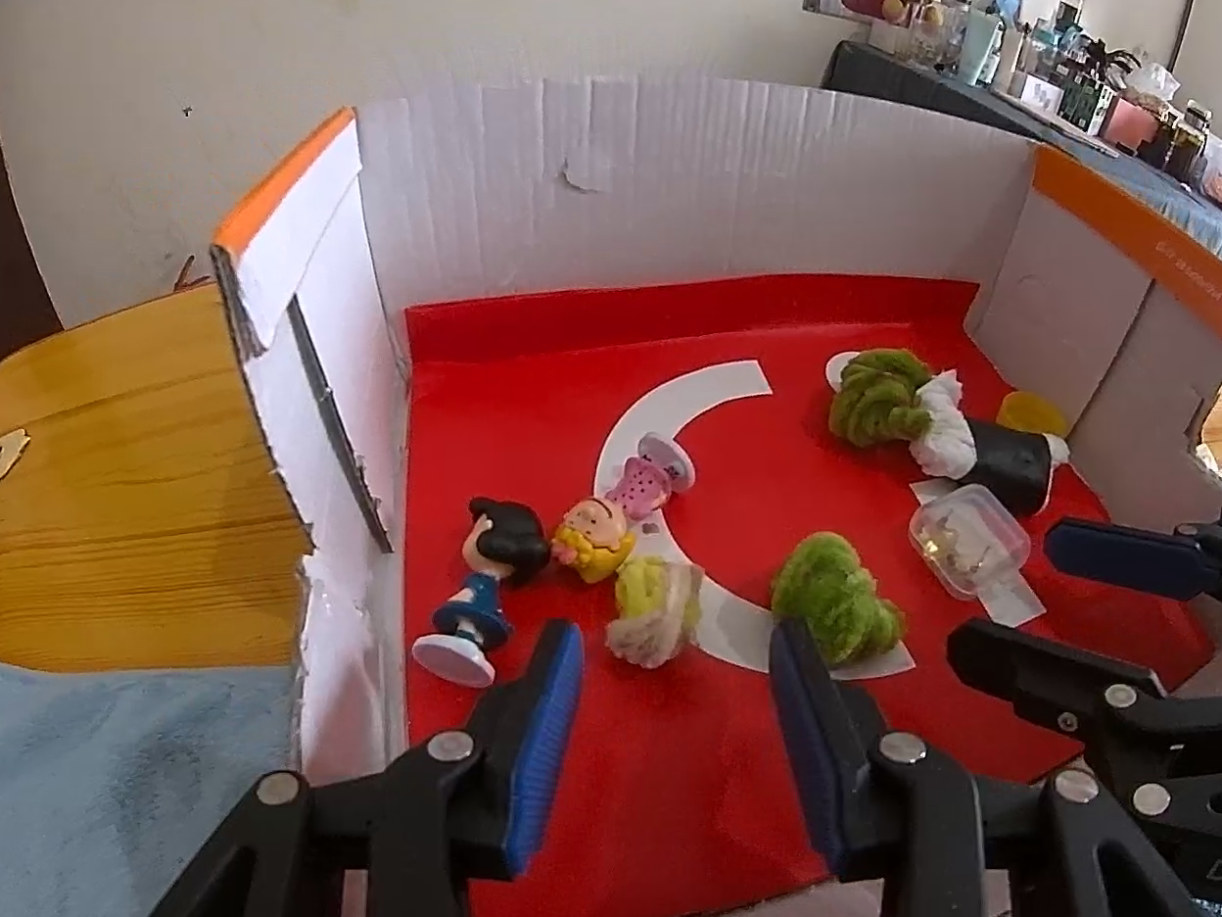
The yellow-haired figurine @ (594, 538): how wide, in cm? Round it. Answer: Approximately 2 cm.
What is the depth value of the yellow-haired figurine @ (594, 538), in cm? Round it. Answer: Approximately 16 cm.
